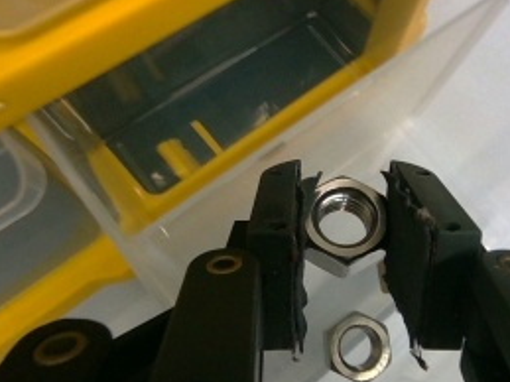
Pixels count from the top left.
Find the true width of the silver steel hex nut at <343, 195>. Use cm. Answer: The breadth of the silver steel hex nut at <343, 195> is about 1.6 cm.
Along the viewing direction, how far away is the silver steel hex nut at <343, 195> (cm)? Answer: The silver steel hex nut at <343, 195> lies at roughly 10.1 cm from the camera.
